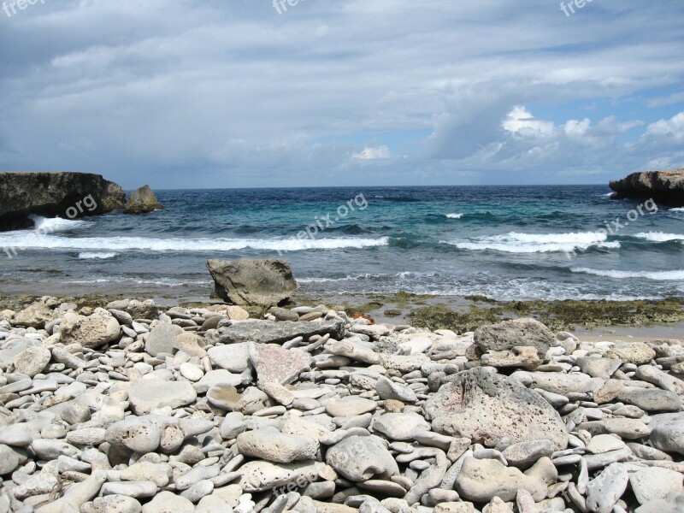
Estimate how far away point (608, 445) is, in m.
4.863
